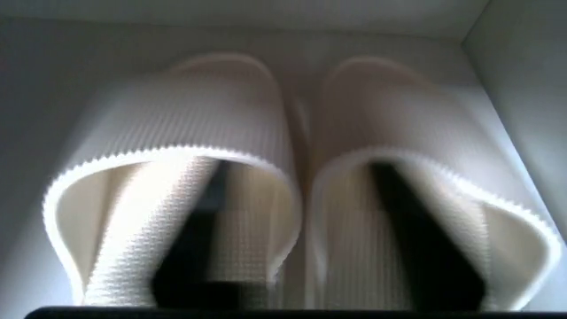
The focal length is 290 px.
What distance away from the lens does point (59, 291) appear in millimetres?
170

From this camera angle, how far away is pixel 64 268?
17.6 centimetres

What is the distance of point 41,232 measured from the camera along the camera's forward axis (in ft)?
0.629

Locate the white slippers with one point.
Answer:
(221, 115)
